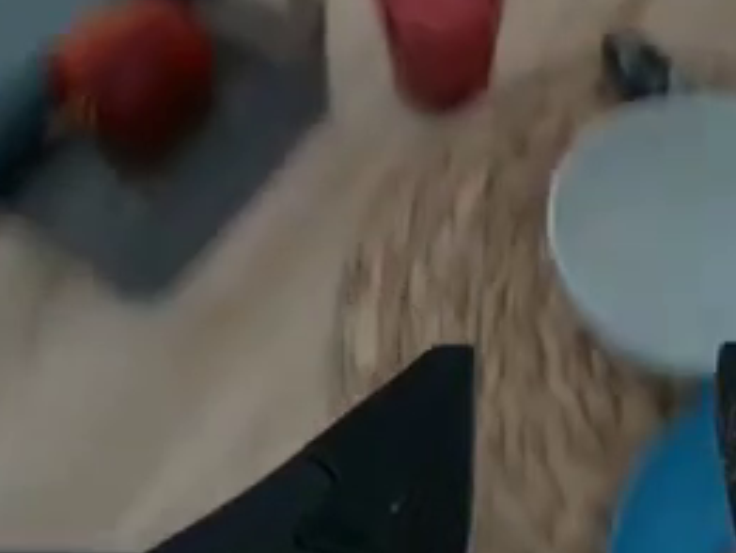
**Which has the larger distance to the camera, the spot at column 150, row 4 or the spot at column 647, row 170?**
the spot at column 150, row 4

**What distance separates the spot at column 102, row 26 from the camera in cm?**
52.4 centimetres

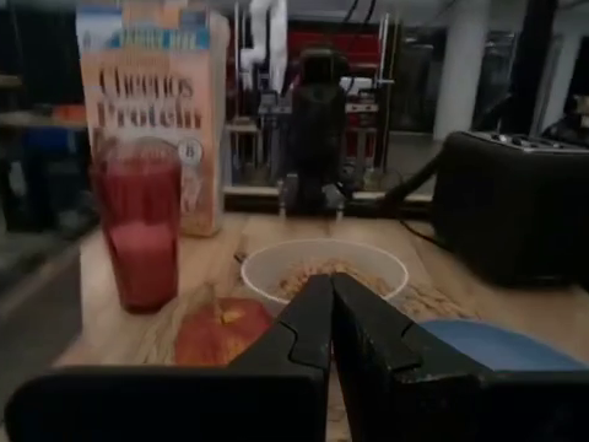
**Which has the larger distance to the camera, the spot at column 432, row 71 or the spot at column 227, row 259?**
the spot at column 432, row 71

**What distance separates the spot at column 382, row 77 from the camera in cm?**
475.9 centimetres

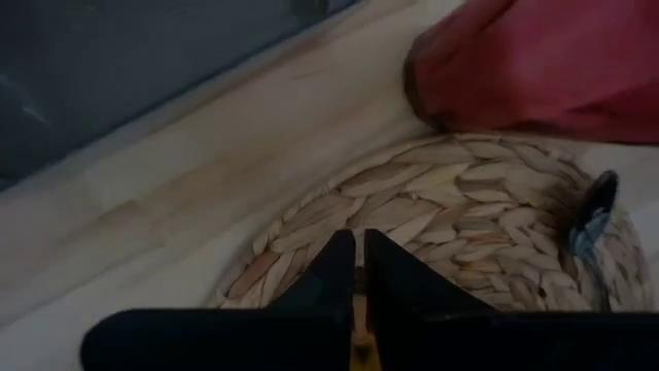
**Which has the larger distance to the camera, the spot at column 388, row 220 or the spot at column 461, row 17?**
the spot at column 388, row 220

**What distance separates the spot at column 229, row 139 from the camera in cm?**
16.5 centimetres

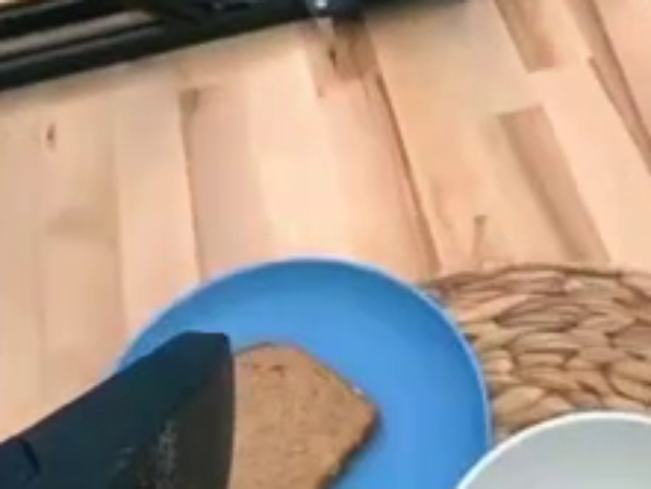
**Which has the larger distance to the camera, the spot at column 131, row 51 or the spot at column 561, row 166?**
the spot at column 131, row 51

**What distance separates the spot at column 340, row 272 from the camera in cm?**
51.4 centimetres

